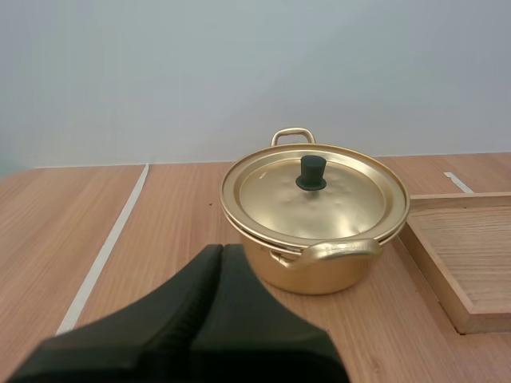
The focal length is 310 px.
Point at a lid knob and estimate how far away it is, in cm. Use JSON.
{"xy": [309, 181], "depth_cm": 27.6}
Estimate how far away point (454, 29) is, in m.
0.409
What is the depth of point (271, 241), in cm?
22.9
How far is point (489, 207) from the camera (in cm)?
36.6
